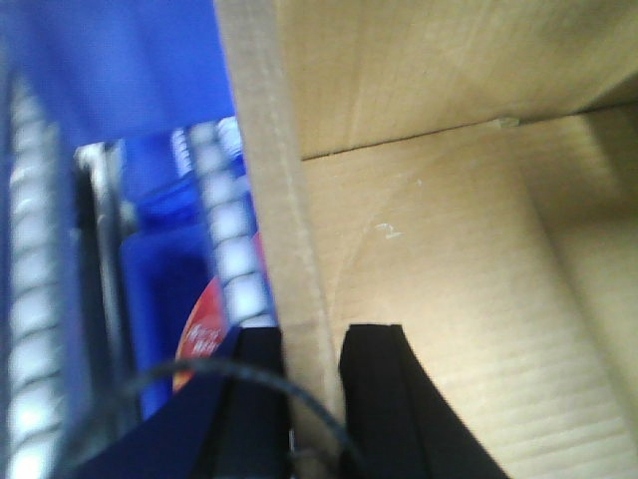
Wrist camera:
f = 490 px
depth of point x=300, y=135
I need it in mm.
299 millimetres.
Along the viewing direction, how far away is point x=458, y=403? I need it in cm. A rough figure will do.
28 centimetres.
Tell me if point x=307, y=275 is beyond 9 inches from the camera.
No.
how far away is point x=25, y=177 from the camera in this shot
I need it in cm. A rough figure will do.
45 centimetres.
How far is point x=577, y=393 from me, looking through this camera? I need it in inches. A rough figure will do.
11 inches.
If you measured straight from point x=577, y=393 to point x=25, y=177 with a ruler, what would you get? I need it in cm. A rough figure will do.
46 centimetres.
